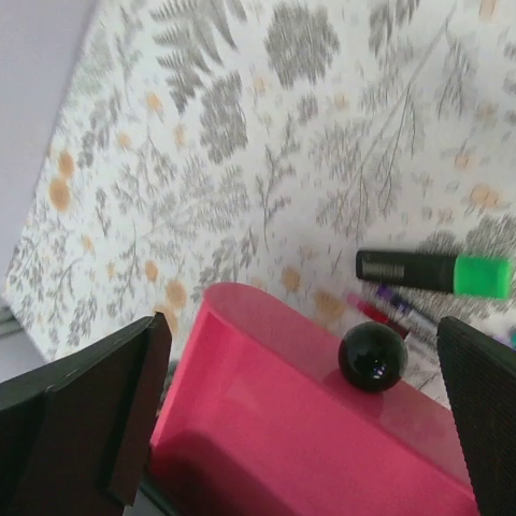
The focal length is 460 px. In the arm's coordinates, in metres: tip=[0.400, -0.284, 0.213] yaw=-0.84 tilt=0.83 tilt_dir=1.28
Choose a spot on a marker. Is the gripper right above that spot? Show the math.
Marker: at (461, 274)
Where the gripper would land: (445, 245)
Error right in the picture ≈ 0.015 m
Error up in the picture ≈ -0.016 m
Picture right, in the arm's axes = (cos(yaw), sin(yaw)) = (cos(-0.84), sin(-0.84)) = (0.667, -0.745)
Picture up, in the arm's axes = (-sin(yaw), cos(yaw)) = (0.745, 0.667)
Move = error right * picture right + error up * picture up = 0.015 * (0.667, -0.745) + (-0.016) * (0.745, 0.667) = (-0.002, -0.022) m
Target = tip + move = (0.400, -0.284) + (-0.002, -0.022) = (0.398, -0.306) m
Distance to move = sqrt((-0.002)^2 + (-0.022)^2) = 0.022 m
Lined up (within 0.02 m)? 0.022 >= 0.02, so no
